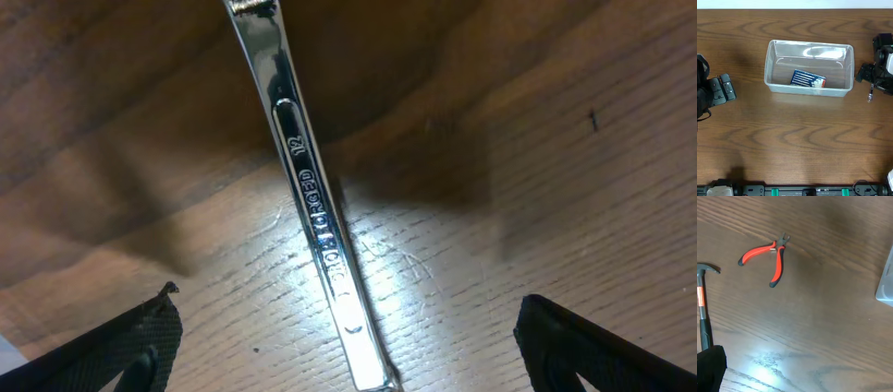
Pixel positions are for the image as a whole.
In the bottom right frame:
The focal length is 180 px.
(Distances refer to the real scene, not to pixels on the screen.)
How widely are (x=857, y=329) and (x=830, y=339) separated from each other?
2.27 inches

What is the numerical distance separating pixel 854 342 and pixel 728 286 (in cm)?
26.5

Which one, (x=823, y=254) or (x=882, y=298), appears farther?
(x=823, y=254)

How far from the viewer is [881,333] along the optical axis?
34.0 centimetres

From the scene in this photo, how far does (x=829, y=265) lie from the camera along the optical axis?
1.160ft

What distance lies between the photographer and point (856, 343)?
1.110ft

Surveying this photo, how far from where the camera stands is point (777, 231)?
360mm

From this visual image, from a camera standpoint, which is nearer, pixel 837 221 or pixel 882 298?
pixel 882 298

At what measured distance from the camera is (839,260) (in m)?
0.354

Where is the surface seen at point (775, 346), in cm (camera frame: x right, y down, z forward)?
(-3.7, 9.9, 33.9)

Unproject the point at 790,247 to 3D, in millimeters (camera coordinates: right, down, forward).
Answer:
(-7, -93, 357)

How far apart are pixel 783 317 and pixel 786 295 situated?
4.2 centimetres

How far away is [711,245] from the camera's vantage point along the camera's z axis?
35.8 cm

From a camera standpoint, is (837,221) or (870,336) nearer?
(870,336)

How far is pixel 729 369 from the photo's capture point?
33.5 centimetres

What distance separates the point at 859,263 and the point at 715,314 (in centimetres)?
29.9

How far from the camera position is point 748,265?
13.92 inches
